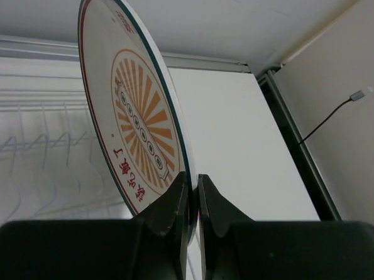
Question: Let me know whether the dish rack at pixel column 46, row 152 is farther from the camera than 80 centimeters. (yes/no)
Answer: no

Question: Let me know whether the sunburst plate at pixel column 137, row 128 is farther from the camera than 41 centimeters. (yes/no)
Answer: no

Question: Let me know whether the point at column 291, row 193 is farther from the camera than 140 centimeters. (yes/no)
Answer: no

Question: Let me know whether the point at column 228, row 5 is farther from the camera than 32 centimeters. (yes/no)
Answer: yes

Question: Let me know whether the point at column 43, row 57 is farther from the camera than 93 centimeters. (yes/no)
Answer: no

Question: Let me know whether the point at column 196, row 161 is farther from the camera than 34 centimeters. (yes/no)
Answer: yes

